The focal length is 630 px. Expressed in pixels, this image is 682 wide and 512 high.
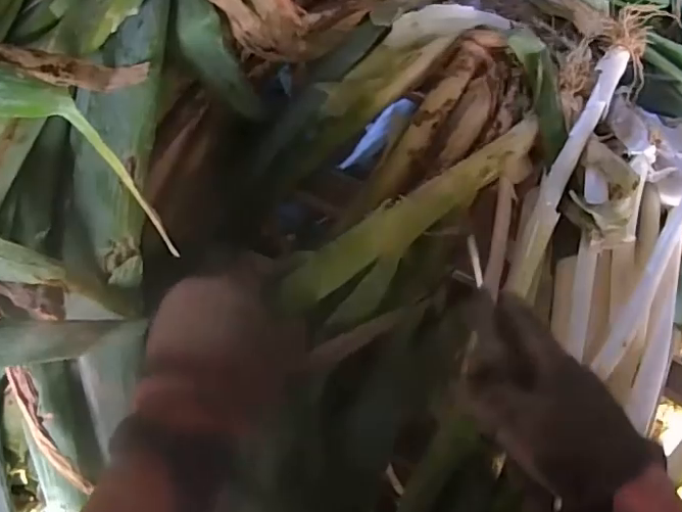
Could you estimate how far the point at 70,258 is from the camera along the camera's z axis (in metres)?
0.337

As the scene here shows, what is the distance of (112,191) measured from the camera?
1.143 feet

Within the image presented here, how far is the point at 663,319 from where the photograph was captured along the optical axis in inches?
18.64

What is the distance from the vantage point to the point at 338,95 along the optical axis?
0.558 meters

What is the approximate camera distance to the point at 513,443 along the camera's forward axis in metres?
0.322

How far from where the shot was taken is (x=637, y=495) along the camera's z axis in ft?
0.932

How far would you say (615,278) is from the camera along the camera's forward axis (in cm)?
50.0

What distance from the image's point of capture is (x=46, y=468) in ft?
1.120

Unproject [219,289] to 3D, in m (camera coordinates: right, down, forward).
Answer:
(-0.071, 0.019, 0.364)

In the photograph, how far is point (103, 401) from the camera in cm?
36.1
